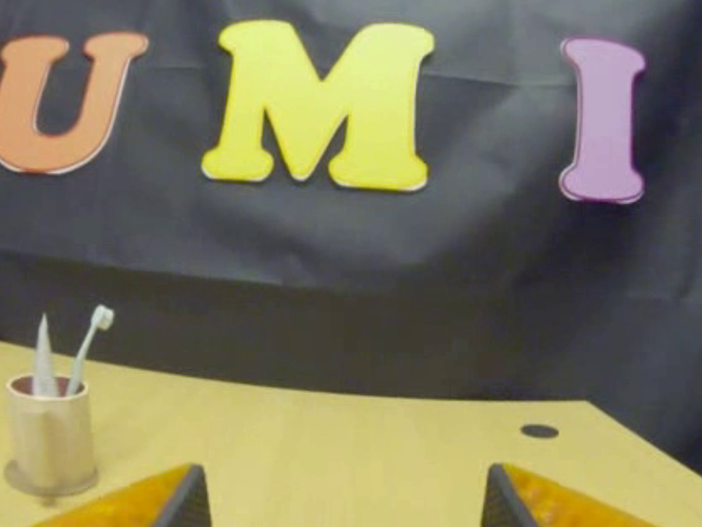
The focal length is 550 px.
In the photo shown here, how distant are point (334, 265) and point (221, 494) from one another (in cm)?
41.4

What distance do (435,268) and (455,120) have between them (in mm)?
242

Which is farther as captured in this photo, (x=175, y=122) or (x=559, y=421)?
(x=175, y=122)

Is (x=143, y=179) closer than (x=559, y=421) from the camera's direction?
No

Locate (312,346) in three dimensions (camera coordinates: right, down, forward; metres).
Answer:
(-0.056, 0.137, 0.775)

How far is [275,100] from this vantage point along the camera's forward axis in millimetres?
765

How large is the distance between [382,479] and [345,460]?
0.178 feet

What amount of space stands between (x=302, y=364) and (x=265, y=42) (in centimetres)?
55.9

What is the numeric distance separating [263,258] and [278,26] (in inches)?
16.18

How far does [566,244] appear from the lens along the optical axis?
2.377 feet

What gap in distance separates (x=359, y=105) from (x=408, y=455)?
0.538 metres

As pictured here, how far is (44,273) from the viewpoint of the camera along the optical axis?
29.95 inches

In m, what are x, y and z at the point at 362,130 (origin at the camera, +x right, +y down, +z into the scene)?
(0.017, -0.216, 0.751)

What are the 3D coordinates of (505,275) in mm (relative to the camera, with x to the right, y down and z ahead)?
(219, 20, 738)

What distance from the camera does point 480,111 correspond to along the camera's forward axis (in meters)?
0.731

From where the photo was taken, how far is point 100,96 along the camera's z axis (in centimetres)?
76.3

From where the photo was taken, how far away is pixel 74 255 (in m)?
0.769

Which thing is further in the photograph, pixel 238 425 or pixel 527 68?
pixel 527 68

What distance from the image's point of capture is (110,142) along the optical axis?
774 mm

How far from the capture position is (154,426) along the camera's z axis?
555mm

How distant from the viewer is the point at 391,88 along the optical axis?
2.445 ft
